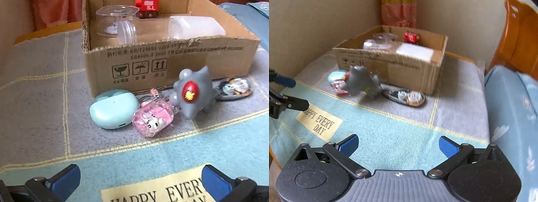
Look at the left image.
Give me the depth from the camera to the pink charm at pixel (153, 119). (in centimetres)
Approx. 21 centimetres.

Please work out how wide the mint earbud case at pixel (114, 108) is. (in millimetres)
Approx. 58 millimetres.

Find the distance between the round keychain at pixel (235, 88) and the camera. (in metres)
Approx. 0.27 metres.

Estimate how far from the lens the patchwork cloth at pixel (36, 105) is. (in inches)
Approx. 10 inches.

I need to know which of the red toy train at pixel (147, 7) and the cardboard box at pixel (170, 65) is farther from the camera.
The red toy train.

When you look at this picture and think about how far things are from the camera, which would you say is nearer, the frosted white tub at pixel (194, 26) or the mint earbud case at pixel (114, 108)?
The mint earbud case.

